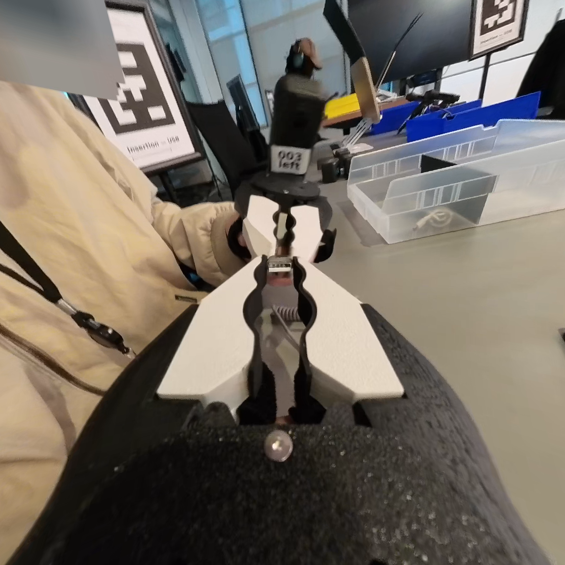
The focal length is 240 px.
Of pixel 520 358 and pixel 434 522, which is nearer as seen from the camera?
pixel 434 522

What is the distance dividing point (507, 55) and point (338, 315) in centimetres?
591.5

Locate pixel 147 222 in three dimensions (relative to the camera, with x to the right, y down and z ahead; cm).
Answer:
(-18.9, -8.4, 33.1)

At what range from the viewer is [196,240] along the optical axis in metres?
0.342

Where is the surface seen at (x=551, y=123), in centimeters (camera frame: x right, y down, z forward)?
(40.9, -24.2, 36.0)

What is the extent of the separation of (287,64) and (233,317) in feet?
1.045

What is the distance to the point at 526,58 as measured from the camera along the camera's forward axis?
3.504m

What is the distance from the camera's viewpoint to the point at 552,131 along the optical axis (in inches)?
14.25

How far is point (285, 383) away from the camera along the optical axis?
225 millimetres

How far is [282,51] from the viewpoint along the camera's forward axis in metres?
3.938

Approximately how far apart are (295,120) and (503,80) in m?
5.712

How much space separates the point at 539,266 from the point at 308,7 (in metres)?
5.389

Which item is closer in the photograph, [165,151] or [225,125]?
[165,151]

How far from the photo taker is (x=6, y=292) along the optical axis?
19.7 centimetres

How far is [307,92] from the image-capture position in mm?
192

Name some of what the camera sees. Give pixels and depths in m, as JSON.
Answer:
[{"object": "silver USB-A plug", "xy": [279, 265], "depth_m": 0.139}]

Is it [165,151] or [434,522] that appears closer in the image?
[434,522]

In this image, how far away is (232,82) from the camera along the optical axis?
1561 millimetres
